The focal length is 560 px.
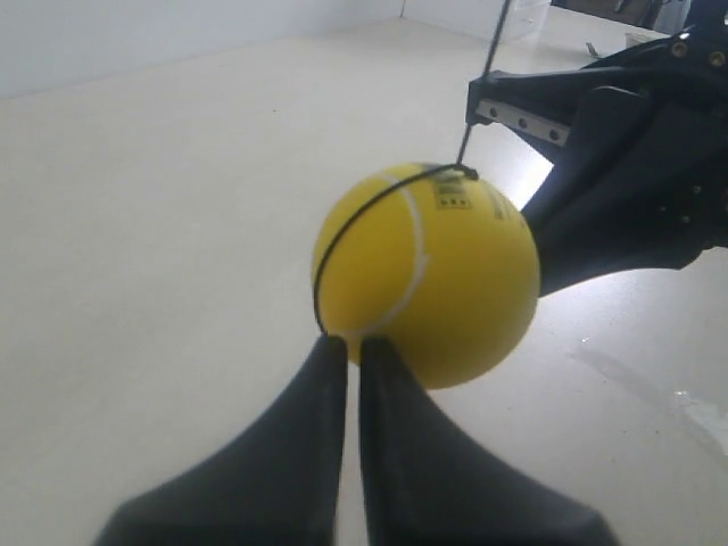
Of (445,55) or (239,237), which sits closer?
(239,237)

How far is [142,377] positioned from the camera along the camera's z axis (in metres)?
0.284

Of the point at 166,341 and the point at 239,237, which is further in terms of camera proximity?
the point at 239,237

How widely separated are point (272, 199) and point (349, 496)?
263mm

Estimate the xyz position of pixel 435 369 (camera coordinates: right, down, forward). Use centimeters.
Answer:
(1.7, 2.8, 13.0)

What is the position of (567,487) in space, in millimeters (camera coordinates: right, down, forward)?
(98, 114, 270)

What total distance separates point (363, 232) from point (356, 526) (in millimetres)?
161

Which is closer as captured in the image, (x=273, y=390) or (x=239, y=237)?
(x=273, y=390)

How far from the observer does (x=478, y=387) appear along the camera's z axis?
315 millimetres

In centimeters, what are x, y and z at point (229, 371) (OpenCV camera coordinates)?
(-7.0, 6.5, 29.5)

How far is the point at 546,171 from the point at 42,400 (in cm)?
50.4

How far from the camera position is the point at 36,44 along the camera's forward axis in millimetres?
536

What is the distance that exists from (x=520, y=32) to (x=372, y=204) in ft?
3.937

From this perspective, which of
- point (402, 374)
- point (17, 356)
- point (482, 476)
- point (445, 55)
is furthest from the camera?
point (445, 55)

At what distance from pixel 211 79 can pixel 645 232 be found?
58.9 centimetres

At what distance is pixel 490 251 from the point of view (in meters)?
0.126

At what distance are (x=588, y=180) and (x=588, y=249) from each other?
2.4 centimetres

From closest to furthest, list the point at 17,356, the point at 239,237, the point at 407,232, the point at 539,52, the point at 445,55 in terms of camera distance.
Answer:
1. the point at 407,232
2. the point at 17,356
3. the point at 239,237
4. the point at 445,55
5. the point at 539,52

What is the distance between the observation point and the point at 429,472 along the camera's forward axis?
0.066m

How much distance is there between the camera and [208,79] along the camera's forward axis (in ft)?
2.205

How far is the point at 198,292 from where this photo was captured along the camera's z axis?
34.4cm

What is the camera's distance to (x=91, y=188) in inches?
16.72

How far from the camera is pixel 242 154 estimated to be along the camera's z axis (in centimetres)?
51.6
